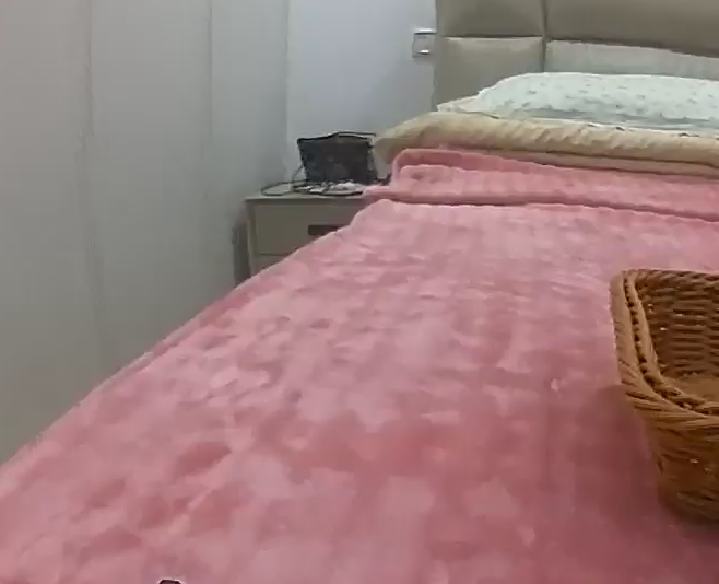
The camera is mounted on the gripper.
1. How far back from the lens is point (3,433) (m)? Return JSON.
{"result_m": 1.057}
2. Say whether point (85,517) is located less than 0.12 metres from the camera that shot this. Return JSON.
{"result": false}
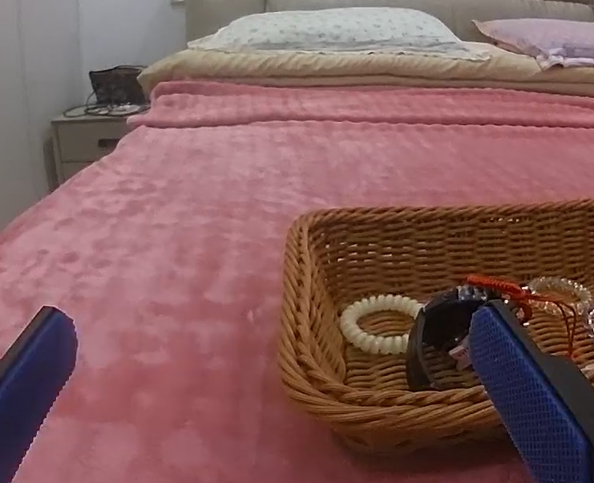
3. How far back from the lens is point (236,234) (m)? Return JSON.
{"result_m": 0.449}
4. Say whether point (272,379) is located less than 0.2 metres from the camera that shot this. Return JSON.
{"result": false}
